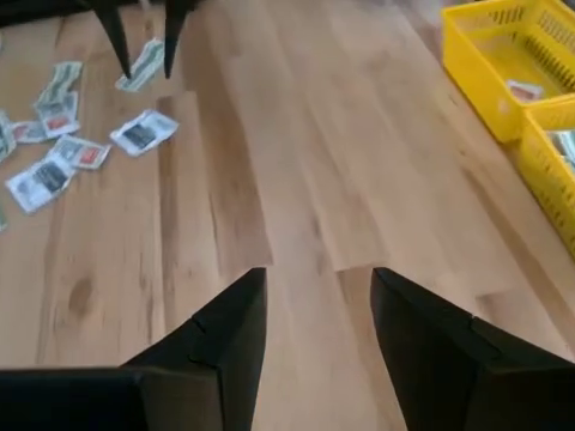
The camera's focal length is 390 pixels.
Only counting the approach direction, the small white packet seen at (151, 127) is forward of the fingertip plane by 31 centimeters.
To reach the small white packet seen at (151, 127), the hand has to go left.
